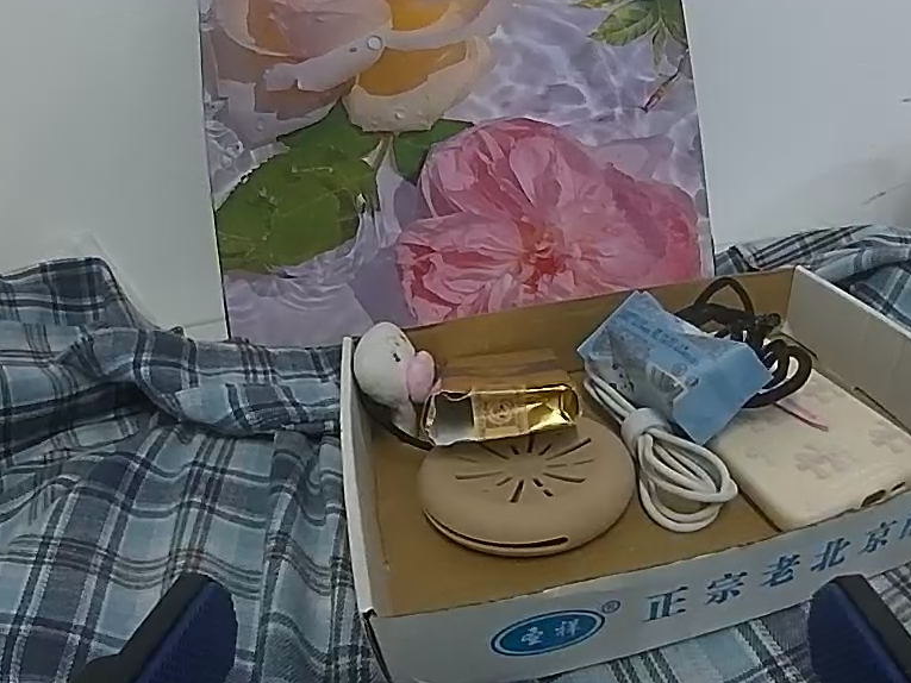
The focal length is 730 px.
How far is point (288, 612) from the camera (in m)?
0.212
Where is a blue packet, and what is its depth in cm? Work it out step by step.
Location: (674, 375)
Edge pixels: (647, 408), (696, 327)
Size in the image = sqrt((696 - 647)**2 + (408 - 327)**2) = 95 px
True size ~ 3.8 cm
Distance = focal length * true size / size in the image = 730 * 3.8 / 95 = 29.2 cm
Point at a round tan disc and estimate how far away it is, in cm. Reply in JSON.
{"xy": [525, 494], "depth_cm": 25.9}
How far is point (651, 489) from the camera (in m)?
0.271
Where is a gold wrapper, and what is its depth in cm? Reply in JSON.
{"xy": [507, 413], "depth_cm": 26.9}
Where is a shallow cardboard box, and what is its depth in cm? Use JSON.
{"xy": [692, 607], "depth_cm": 20.3}
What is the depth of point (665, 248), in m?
0.430
